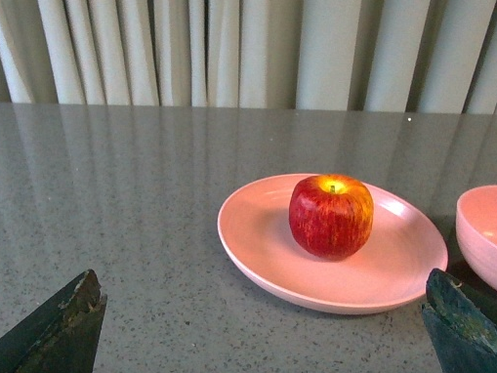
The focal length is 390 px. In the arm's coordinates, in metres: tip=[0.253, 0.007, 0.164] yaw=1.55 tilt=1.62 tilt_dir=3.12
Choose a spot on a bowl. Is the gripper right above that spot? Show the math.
Bowl: at (493, 214)
Spot straight below the gripper: below the image
Gap right in the image ≈ 0.246 m
Gap up in the image ≈ 0.225 m
Image right, in the arm's axes = (cos(yaw), sin(yaw)) = (cos(1.55), sin(1.55)) = (0.021, 1.000)
Image up, in the arm's axes = (-sin(yaw), cos(yaw)) = (-1.000, 0.021)
Move = gap right × image right + gap up × image up = 0.246 × (0.021, 1.000) + 0.225 × (-1.000, 0.021) = (-0.220, 0.251) m
Target = tip + move = (0.253, 0.007) + (-0.220, 0.251) = (0.033, 0.258) m
Distance to move = √((-0.220)² + 0.251²) = 0.334 m
Lined up (within 0.02 m)? 0.334 ≥ 0.02, so no
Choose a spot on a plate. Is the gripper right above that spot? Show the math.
Plate: at (383, 277)
Spot straight below the gripper: below the image
Gap right in the image ≈ 0.129 m
Gap up in the image ≈ 0.170 m
Image right, in the arm's axes = (cos(yaw), sin(yaw)) = (cos(1.55), sin(1.55)) = (0.021, 1.000)
Image up, in the arm's axes = (-sin(yaw), cos(yaw)) = (-1.000, 0.021)
Move = gap right × image right + gap up × image up = 0.129 × (0.021, 1.000) + 0.170 × (-1.000, 0.021) = (-0.167, 0.133) m
Target = tip + move = (0.253, 0.007) + (-0.167, 0.133) = (0.086, 0.140) m
Distance to move = √((-0.167)² + 0.133²) = 0.213 m
Lined up (within 0.02 m)? 0.213 ≥ 0.02, so no
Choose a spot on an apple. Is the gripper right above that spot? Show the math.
Apple: at (331, 206)
Spot straight below the gripper: below the image
Gap right in the image ≈ 0.080 m
Gap up in the image ≈ 0.183 m
Image right, in the arm's axes = (cos(yaw), sin(yaw)) = (cos(1.55), sin(1.55)) = (0.021, 1.000)
Image up, in the arm's axes = (-sin(yaw), cos(yaw)) = (-1.000, 0.021)
Move = gap right × image right + gap up × image up = 0.080 × (0.021, 1.000) + 0.183 × (-1.000, 0.021) = (-0.181, 0.084) m
Target = tip + move = (0.253, 0.007) + (-0.181, 0.084) = (0.072, 0.091) m
Distance to move = √((-0.181)² + 0.084²) = 0.200 m
Lined up (within 0.02 m)? 0.200 ≥ 0.02, so no
